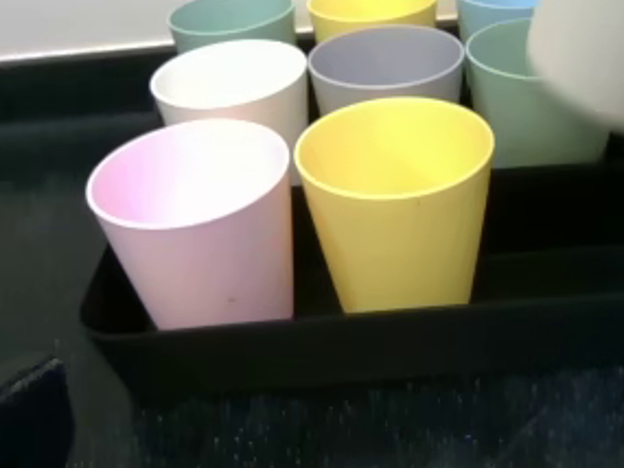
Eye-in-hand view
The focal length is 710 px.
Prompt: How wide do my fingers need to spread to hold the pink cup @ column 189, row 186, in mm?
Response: around 66 millimeters

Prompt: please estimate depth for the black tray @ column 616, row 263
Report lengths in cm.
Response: around 33 centimeters

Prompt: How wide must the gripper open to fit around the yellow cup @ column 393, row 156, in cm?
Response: around 6 centimeters

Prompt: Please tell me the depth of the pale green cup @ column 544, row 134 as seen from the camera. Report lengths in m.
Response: around 0.32 meters

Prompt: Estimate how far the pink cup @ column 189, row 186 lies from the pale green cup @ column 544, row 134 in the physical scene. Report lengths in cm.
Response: around 16 centimeters

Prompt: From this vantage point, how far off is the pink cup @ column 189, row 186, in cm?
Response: around 29 centimeters

